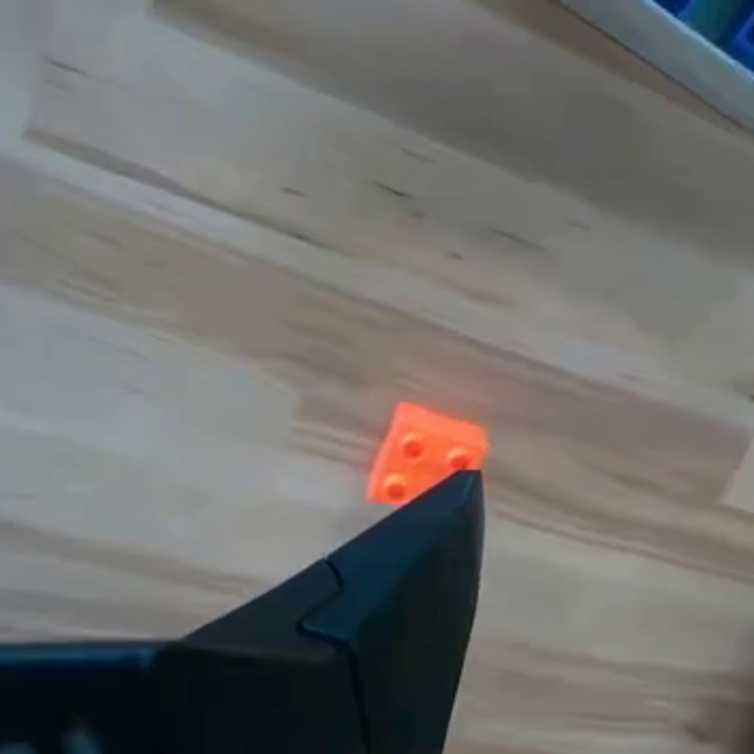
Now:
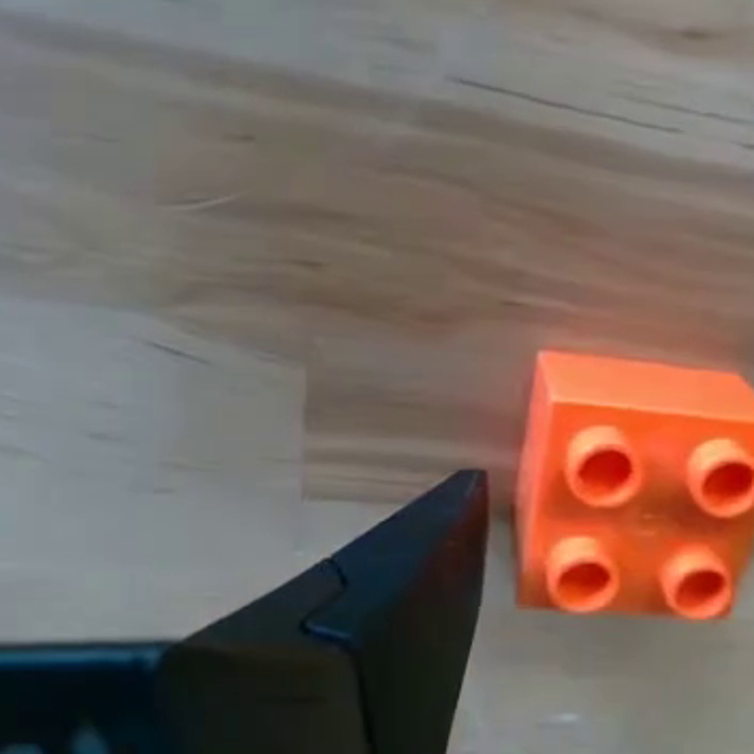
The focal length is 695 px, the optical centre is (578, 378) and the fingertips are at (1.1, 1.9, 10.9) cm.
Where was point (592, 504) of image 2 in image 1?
[405, 462]
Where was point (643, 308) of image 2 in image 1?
[447, 392]
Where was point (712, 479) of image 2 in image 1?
[453, 460]
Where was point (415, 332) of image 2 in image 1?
[353, 386]
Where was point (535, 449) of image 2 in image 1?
[388, 439]
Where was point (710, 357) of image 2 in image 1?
[469, 417]
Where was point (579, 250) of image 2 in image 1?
[426, 365]
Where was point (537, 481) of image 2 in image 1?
[386, 451]
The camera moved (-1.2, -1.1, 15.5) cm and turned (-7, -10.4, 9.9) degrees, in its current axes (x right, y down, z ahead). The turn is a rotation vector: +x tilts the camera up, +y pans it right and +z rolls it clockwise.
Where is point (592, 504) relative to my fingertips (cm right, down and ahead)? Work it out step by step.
Match in image 1: (405, 462)
Lens distortion: small
With the camera's turn undone = (405, 462) rotated by (7, 10.4, -9.9) degrees = (544, 393)
Parallax in y = 393 - 504 = -111 px
Pixels from centre = 393 - 378 = 15 px
Depth = (focal length * move down - pixels from centre * move ahead) / parallax = (695 * (-1.1) - 15 * 15.5) / (-111) = (-764.5 - 232.5) / (-111) = -997 / (-111) = 9.0 cm
Right of the camera = (x - centre x) * depth / focal length = (592 - 578) * 9.0 / 695 = 0.2 cm
Down from the camera = (y - centre y) * depth / focal length = (504 - 378) * 9.0 / 695 = 1.6 cm
Offset = (right, down, depth) - fingertips = (0.2, 1.6, 9.0) - (1.1, 1.9, 10.9) = (-0.9, -0.3, -1.9) cm
Would the fingertips close on that exact spot? yes
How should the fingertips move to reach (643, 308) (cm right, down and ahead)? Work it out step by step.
Match in image 1: (447, 392)
Lens distortion: small
With the camera's turn undone = (447, 392) rotated by (7, 10.4, -9.9) degrees = (571, 319)
Parallax in x = 571 - 643 = -72 px
Pixels from centre = 571 - 578 = -7 px
Depth = (focal length * move right - pixels from centre * move ahead) / parallax = (695 * (-1.2) - (-7) * 15.5) / (-72) = (-834 - (-108.5)) / (-72) = -725.5 / (-72) = 10.1 cm
Right of the camera = (x - centre x) * depth / focal length = (643 - 578) * 10.1 / 695 = 0.9 cm
Down from the camera = (y - centre y) * depth / focal length = (308 - 378) * 10.1 / 695 = -1.0 cm
Offset = (right, down, depth) - fingertips = (0.9, -1.0, 10.1) - (1.1, 1.9, 10.9) = (-0.2, -2.9, -0.8) cm
Would the fingertips close on that exact spot? no
